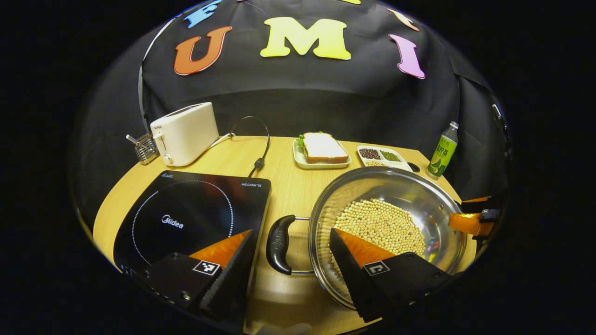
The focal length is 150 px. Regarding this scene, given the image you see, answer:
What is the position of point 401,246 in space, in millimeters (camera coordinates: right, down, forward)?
(165, 139, 160)

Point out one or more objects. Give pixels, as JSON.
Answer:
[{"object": "small wire basket", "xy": [145, 147]}]

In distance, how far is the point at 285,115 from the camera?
537 mm

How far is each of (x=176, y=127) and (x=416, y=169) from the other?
0.68m

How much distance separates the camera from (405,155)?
427 millimetres

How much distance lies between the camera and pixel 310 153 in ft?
1.13

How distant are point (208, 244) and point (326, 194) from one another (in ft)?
0.55

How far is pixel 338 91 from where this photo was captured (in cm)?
47.5

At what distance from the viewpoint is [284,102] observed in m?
0.51

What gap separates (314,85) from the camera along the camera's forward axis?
466mm

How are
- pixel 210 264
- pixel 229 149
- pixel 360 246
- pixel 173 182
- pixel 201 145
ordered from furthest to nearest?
1. pixel 229 149
2. pixel 201 145
3. pixel 173 182
4. pixel 360 246
5. pixel 210 264

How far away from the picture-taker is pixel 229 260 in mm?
81

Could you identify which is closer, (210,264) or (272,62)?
(210,264)

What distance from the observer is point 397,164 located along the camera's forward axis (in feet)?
1.14

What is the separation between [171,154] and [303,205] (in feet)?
1.21

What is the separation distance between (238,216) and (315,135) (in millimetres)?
323

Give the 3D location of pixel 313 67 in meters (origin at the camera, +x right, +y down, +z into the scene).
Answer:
(0.061, -0.426, 0.422)

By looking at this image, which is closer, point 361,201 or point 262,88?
point 361,201
